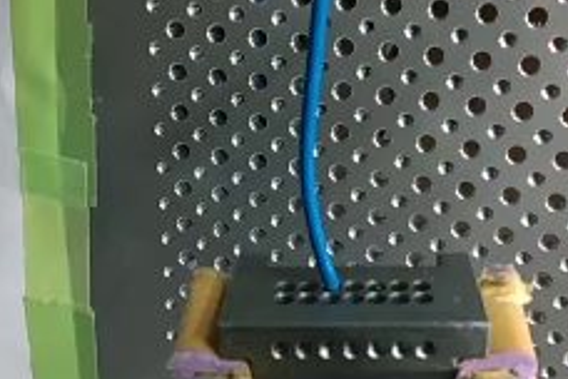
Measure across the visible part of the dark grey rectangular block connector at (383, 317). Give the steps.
Physical size ≈ 3.9 cm
Endpoints: (220, 317), (487, 317)
Apparent size = 487 − 220 = 267 px
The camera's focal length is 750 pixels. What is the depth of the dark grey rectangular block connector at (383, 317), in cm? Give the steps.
Depth = focal length × physical size / apparent size = 750 × 3.9 / 267 = 11.0 cm
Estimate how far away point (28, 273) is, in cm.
41.8
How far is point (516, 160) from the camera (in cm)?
33.2
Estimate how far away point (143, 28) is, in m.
0.344
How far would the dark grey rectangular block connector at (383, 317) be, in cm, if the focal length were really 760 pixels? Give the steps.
Depth = focal length × physical size / apparent size = 760 × 3.9 / 267 = 11.1 cm
